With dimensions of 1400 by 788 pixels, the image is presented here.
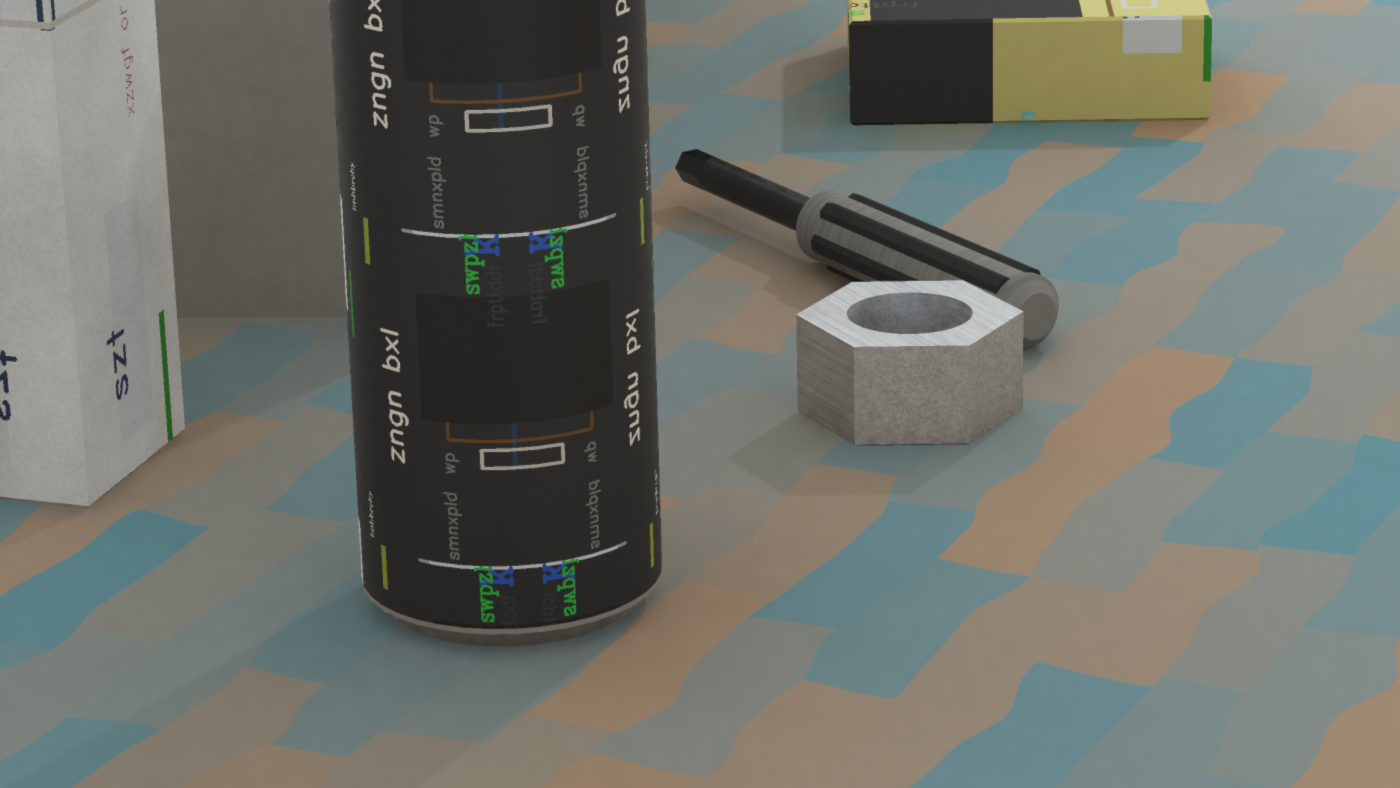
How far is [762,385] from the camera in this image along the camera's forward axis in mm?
835

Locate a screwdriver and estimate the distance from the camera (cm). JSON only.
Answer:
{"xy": [878, 240], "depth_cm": 87.6}

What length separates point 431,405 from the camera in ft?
2.29

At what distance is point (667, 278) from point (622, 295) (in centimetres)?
19.8

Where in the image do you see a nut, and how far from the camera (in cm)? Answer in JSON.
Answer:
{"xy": [910, 362], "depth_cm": 79.5}

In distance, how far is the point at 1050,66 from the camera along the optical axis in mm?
996

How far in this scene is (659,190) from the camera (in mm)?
958

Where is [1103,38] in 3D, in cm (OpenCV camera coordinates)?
(9.7, -8.5, 99.3)

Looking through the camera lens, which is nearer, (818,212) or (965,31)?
(818,212)

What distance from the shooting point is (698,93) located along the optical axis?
3.388ft

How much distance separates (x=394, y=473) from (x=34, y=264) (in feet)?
0.32

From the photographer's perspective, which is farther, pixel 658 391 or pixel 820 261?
pixel 820 261

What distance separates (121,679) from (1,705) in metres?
0.02

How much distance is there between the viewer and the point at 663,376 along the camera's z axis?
2.759 feet

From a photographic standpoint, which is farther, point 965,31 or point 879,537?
point 965,31

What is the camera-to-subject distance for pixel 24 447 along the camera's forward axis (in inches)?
30.69

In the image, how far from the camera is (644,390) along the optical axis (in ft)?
2.34

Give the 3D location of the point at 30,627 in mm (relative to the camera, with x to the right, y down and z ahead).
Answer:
(-117, 41, 728)

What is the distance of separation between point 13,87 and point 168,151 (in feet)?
0.38
